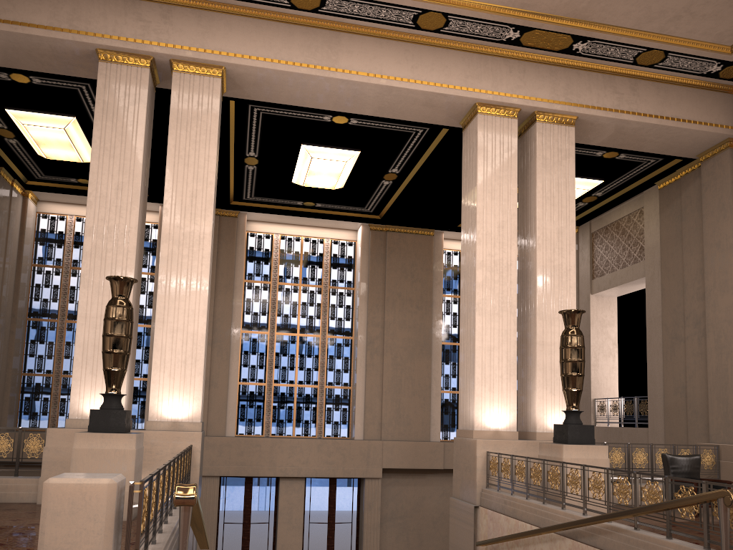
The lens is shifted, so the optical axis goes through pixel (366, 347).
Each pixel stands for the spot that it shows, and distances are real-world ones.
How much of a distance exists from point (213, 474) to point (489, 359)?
7977 millimetres

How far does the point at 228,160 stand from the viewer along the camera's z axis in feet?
42.5

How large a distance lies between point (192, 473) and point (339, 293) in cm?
926

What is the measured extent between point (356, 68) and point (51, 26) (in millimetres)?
4334

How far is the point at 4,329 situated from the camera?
1423cm

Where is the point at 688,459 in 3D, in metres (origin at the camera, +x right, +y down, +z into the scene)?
(4.72, 1.64, 9.25)

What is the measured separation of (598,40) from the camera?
991 cm

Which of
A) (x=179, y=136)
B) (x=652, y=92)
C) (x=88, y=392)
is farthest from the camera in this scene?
(x=652, y=92)

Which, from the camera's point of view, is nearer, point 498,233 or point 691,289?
point 498,233

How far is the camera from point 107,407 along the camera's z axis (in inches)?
287

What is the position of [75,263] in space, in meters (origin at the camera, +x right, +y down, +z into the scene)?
(-7.23, -2.09, 15.66)

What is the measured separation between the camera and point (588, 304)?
1572 cm

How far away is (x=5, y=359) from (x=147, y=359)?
121 inches

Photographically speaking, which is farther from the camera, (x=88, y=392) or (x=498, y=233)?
(x=498, y=233)

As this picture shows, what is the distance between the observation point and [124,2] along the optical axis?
9045 millimetres

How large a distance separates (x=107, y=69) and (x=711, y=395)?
11263mm

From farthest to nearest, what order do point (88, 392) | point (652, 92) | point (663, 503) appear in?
point (652, 92)
point (88, 392)
point (663, 503)

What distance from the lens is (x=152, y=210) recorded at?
52.8 ft

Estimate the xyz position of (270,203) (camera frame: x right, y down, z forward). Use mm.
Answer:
(-2413, -3600, 15808)

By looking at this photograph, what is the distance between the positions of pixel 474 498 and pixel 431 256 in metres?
8.99

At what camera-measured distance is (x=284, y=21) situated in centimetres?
952

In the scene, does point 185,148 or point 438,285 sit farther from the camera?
point 438,285

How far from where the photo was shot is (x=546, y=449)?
862cm
